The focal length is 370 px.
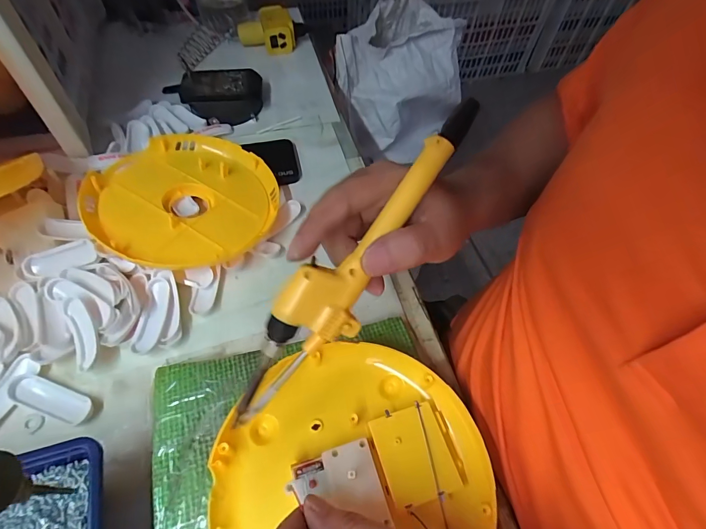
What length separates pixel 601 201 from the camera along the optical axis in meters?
0.225

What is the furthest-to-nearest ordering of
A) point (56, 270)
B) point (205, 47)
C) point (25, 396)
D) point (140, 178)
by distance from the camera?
point (205, 47) → point (140, 178) → point (56, 270) → point (25, 396)

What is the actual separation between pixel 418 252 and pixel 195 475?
0.225 meters

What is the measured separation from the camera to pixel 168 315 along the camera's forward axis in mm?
332

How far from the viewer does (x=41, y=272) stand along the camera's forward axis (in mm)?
346

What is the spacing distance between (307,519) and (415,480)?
8.3 cm

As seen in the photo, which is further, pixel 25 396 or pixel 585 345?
pixel 25 396

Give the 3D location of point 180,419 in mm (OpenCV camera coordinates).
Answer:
(-133, 119, 285)

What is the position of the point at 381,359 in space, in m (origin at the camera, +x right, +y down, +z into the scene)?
(0.022, 0.076, 0.293)

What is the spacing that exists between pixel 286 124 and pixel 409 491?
1.489 feet

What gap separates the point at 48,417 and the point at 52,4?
0.477 metres

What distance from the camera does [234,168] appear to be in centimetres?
43.5

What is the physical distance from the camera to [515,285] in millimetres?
281

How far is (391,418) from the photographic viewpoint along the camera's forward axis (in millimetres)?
266

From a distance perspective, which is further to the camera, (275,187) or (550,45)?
(550,45)

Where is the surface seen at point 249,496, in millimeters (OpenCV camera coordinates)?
(-70, 157, 251)

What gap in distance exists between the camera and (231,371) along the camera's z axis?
30.7 centimetres

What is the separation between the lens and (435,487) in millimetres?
244

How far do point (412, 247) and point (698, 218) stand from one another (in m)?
0.133

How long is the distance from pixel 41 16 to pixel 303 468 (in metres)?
0.573

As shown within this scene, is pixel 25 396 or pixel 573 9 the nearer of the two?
pixel 25 396

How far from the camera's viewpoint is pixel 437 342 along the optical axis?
347 millimetres

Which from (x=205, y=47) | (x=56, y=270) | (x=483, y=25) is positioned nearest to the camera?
(x=56, y=270)
